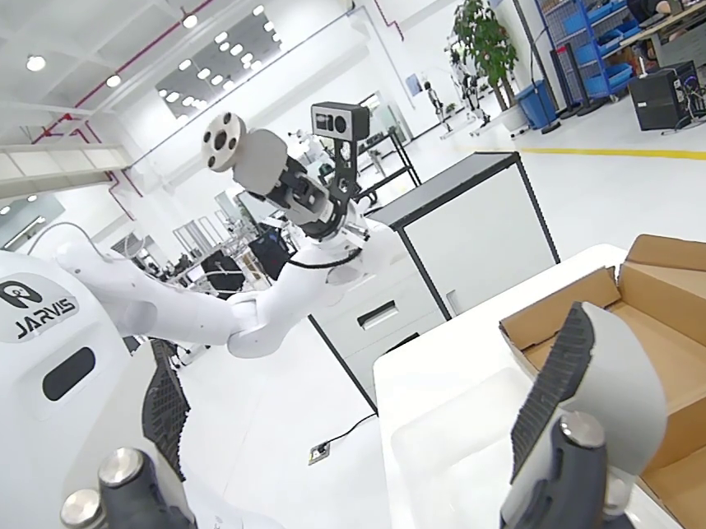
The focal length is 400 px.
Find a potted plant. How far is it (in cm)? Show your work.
Position in the image: (486, 41)
Endpoints: (473, 61), (509, 39)
Size in the image = √((509 − 473)² + (61 − 39)²) = 42 px
Physical size ≈ 44.8 cm
Depth = focal length × physical size ÷ size in the image = 400 × 44.8 ÷ 42 = 426.7 cm
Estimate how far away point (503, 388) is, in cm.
57.9
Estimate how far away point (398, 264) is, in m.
1.104
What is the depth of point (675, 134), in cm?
288.2
